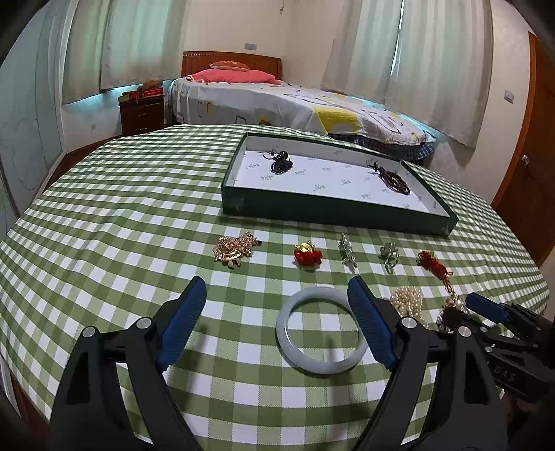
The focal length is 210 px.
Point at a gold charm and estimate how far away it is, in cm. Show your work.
Position in the image: (230, 249)
Edge pixels: (221, 236), (244, 257)
Size in pixels = sqrt((244 - 221)^2 + (257 - 236)^2) = 31 px
Real size: about 2.9 cm
Distance = focal length * real size / size in pixels = 210 * 2.9 / 31 = 19.6 cm
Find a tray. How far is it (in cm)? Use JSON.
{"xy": [330, 185], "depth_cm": 31.2}
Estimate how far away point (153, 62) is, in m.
1.438
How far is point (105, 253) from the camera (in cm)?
15.5
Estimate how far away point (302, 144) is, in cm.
38.0
